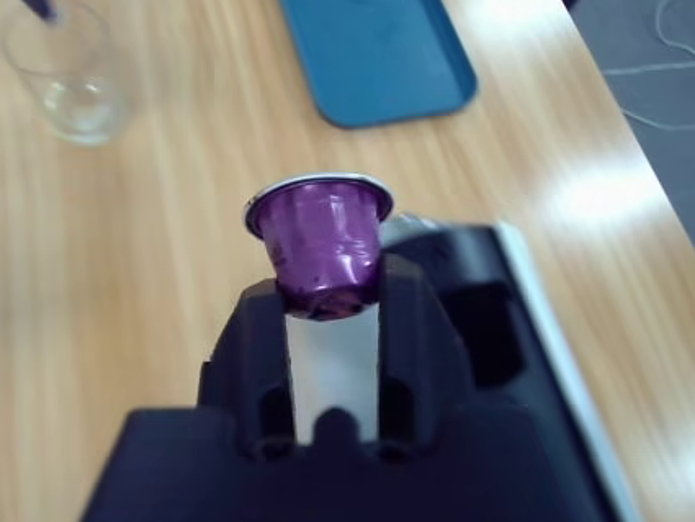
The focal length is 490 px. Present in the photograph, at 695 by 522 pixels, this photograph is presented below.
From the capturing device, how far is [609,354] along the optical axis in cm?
41.5

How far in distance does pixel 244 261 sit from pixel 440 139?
223mm

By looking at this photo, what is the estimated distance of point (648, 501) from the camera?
36.9cm

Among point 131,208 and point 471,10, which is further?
point 471,10

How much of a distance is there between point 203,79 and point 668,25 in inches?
76.25

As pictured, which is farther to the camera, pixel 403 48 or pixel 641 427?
pixel 403 48

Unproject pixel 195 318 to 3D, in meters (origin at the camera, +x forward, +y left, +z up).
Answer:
(0.366, 0.116, -0.044)

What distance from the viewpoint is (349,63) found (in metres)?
0.490

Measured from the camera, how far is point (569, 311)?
16.71 inches

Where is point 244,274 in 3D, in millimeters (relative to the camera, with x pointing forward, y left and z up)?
(387, 83, -11)

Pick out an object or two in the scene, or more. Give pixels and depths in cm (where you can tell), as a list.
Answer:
- purple capsule [321,241]: 11.7 cm
- glass [69,77]

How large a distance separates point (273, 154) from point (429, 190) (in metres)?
0.143

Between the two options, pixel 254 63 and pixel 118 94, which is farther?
pixel 254 63

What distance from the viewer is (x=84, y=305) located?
1.164 ft

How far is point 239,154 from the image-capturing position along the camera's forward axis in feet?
1.413

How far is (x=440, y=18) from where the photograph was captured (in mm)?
529

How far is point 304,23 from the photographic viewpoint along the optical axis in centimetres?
50.1

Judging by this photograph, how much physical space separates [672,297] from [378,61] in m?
0.355
